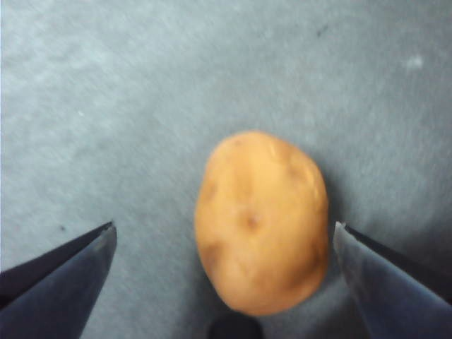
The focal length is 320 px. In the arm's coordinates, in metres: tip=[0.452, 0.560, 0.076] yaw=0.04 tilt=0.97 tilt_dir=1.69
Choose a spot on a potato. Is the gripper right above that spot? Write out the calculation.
Potato: at (261, 213)
Spot straight below the gripper: (231, 229)
Error right in the image ≈ 0.013 m
Error up in the image ≈ 0.002 m
Image right, in the arm's axes = (cos(yaw), sin(yaw)) = (cos(0.04), sin(0.04)) = (0.999, 0.040)
Image up, in the arm's axes = (-sin(yaw), cos(yaw)) = (-0.040, 0.999)
Move = error right × image right + error up × image up = 0.013 × (0.999, 0.040) + 0.002 × (-0.040, 0.999) = (0.013, 0.003) m
Goal = tip + move = (0.452, 0.560) + (0.013, 0.003) = (0.465, 0.563) m
Distance to move = √(0.013² + 0.003²) = 0.013 m
Lined up (within 0.02 m)? 0.013 < 0.02, so yes
